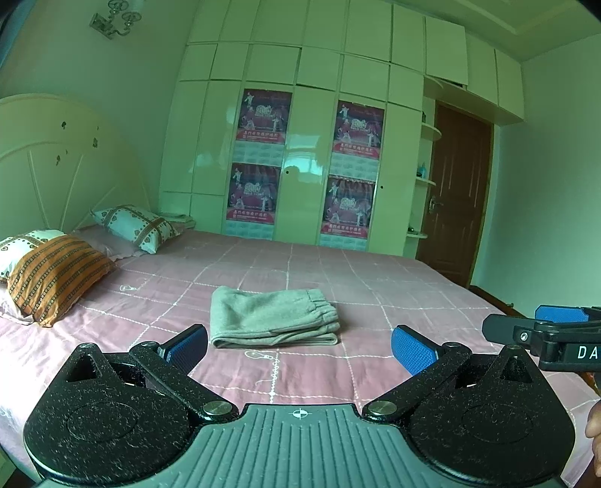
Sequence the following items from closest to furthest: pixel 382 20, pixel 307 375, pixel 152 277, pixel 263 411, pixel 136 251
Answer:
1. pixel 263 411
2. pixel 307 375
3. pixel 152 277
4. pixel 136 251
5. pixel 382 20

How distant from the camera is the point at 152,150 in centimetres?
185.7

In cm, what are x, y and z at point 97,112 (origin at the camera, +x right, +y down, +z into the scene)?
(-103.4, -74.1, 105.4)

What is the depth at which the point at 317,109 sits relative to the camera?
201.9 centimetres

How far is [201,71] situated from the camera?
6.212ft

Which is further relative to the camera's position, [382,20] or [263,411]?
[382,20]

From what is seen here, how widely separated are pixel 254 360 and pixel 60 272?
21.48 inches

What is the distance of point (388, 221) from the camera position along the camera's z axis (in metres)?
2.277

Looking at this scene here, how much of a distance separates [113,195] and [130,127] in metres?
0.456

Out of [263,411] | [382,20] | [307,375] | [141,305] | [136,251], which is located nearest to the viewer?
[263,411]

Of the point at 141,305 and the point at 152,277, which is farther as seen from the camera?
the point at 152,277

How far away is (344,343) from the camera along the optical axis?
585mm

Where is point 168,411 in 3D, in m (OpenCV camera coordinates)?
(-0.031, 0.038, 0.056)

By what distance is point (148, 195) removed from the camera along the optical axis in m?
1.942

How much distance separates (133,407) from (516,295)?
3.174 m

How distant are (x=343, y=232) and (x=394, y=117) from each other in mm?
1071

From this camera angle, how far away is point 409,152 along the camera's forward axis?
2.121m

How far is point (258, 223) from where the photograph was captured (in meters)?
2.259

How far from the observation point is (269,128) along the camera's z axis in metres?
2.059

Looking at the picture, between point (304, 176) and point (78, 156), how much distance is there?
1.622m

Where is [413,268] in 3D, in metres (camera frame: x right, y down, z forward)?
(0.620, 0.072, 1.402)

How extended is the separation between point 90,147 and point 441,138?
305.9cm

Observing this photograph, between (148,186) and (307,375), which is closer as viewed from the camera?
(307,375)
